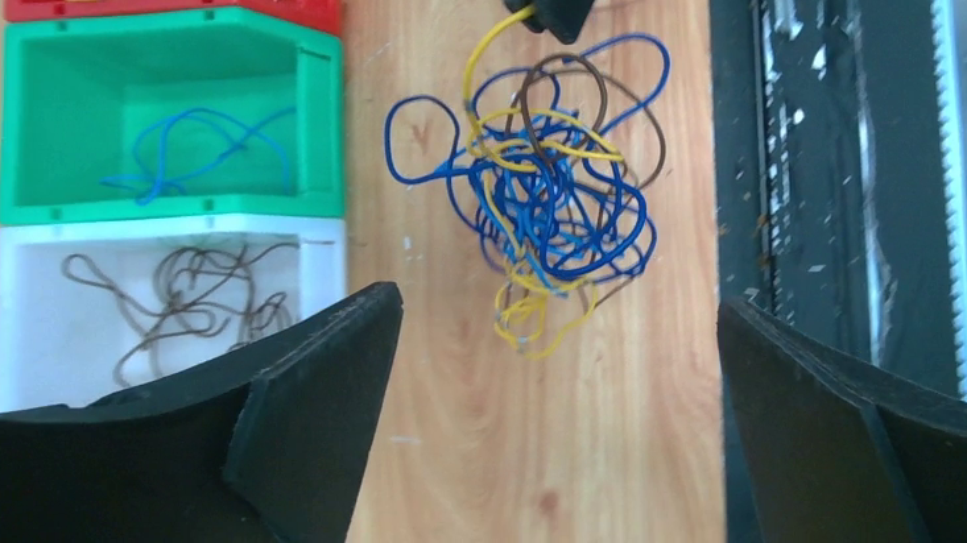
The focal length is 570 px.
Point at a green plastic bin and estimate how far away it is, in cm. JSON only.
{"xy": [100, 74], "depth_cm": 38.0}
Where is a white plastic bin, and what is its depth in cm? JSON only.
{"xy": [66, 335], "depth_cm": 34.8}
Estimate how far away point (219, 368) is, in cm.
9.0
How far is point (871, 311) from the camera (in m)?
0.376
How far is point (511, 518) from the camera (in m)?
0.374
